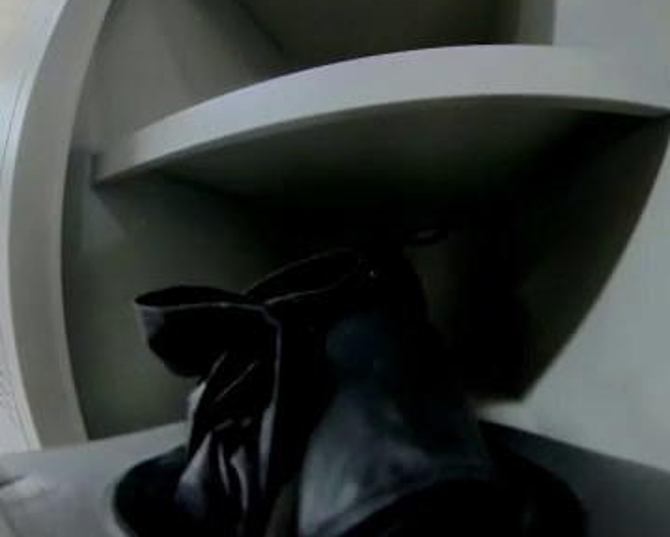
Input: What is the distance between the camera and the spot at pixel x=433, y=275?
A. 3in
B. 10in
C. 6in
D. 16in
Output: D
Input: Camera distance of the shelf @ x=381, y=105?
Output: 4in.
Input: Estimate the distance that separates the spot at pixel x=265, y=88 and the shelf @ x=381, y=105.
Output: 2in.
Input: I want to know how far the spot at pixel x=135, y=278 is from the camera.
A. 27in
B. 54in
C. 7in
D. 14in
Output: C
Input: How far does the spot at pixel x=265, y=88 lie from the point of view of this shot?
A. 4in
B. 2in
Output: A
